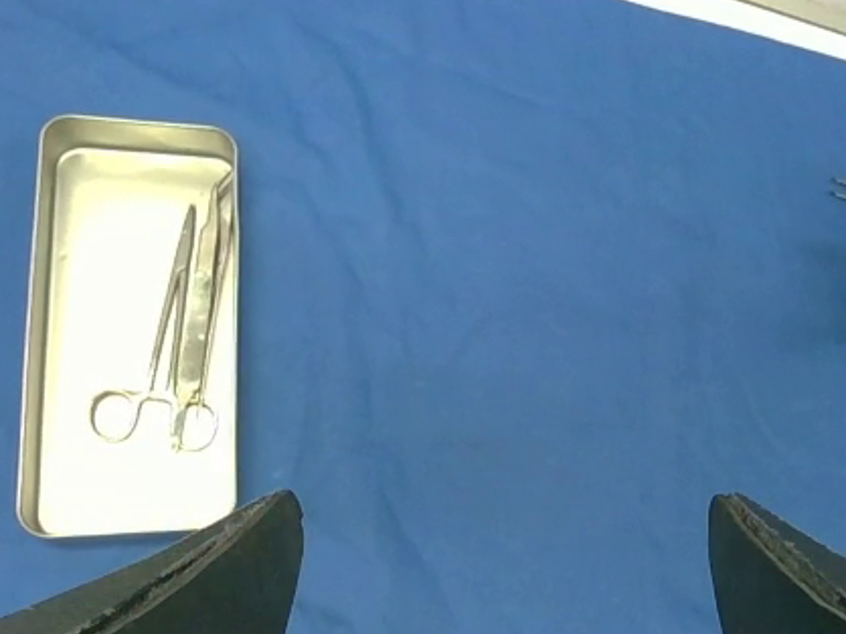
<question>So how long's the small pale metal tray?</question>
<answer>21.0 centimetres</answer>
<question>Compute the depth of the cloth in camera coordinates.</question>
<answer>46.2 centimetres</answer>
